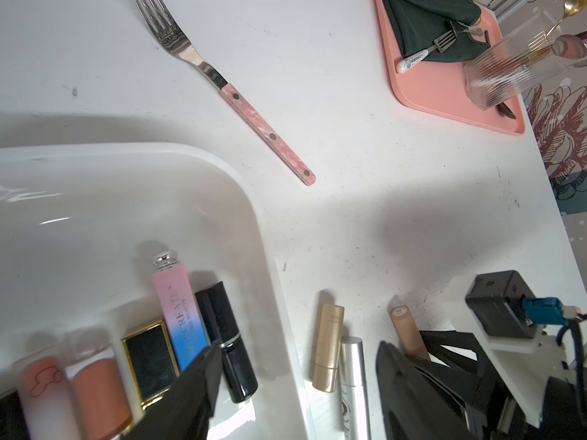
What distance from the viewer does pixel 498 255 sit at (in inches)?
15.23

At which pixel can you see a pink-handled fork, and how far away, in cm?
(240, 103), 22.4 cm

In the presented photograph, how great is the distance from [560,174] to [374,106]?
589 millimetres

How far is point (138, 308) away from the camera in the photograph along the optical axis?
17.0cm

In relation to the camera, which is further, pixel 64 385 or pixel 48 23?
pixel 48 23

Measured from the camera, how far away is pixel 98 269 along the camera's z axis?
0.17 m

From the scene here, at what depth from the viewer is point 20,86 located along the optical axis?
0.17 m

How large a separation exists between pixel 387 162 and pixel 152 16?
0.900 ft

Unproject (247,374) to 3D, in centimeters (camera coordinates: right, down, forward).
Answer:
(-3.2, 10.2, 17.7)

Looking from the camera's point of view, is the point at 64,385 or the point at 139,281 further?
the point at 139,281

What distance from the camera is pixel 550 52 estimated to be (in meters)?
0.33

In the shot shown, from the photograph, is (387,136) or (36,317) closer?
(36,317)

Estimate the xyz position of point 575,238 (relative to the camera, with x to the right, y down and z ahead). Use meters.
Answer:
(0.663, 0.040, 0.564)

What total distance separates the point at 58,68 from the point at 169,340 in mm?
194

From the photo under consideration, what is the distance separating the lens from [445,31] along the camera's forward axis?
0.42 m

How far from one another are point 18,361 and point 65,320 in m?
0.03

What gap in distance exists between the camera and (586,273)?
0.56 meters

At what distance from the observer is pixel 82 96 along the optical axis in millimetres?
180
